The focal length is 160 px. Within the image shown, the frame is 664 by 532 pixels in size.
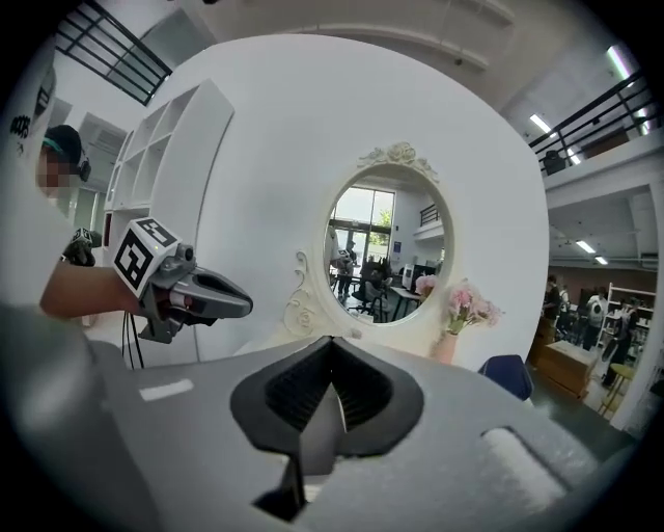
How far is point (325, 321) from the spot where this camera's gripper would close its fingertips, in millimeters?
441

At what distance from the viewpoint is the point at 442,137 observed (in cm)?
43.9

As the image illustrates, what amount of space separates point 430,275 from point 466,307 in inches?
7.79

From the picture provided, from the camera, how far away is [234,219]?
1.887 ft

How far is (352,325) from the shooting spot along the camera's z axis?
0.500 m

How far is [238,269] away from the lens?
1.906 feet

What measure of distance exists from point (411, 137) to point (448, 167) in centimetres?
17.5

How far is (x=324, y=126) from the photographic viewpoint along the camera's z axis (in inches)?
19.65

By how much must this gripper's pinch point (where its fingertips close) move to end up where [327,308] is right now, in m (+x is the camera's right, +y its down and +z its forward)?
(-0.005, 0.102, 0.402)

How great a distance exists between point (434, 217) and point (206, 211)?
0.966 m

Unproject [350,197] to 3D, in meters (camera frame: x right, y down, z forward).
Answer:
(0.067, -0.221, 0.520)

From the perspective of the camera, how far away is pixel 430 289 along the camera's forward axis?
1.832ft

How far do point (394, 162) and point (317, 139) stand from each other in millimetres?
296

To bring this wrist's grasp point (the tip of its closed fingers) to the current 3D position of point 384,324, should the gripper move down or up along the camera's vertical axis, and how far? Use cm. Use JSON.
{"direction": "down", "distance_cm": 17.5}

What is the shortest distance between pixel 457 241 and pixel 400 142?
39.4 centimetres

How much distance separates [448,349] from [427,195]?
21.23 inches

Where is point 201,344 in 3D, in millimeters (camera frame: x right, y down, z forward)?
(-695, 446, 644)

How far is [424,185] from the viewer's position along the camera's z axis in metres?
0.482

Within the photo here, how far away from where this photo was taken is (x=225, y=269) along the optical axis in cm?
59.3

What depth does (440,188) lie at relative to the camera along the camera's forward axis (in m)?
0.448

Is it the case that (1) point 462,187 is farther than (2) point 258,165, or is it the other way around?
(2) point 258,165

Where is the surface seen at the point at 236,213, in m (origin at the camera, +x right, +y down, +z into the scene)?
(-0.390, -0.198, 0.574)

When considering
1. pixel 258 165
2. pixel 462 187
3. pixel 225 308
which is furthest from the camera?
pixel 258 165

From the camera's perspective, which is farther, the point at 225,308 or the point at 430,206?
the point at 430,206

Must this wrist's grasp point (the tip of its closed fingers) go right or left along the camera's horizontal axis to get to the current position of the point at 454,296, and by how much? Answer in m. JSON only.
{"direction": "right", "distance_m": 0.352}

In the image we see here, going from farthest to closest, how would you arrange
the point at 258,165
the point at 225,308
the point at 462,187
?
1. the point at 258,165
2. the point at 462,187
3. the point at 225,308

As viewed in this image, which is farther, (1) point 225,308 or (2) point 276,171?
(2) point 276,171
